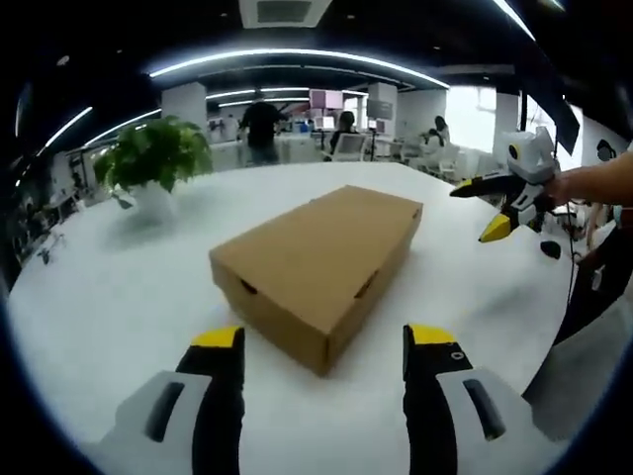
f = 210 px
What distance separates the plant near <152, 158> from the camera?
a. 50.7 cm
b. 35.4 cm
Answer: b
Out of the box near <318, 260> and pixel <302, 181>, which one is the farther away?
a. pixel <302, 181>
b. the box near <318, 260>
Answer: a
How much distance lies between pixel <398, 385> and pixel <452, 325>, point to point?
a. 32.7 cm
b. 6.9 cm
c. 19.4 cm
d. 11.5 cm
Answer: d
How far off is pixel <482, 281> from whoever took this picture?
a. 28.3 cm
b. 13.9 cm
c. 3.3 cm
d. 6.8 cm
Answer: a
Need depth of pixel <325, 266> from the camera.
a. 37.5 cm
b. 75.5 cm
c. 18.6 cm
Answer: c
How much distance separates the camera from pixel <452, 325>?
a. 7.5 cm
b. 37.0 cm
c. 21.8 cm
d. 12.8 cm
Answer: c
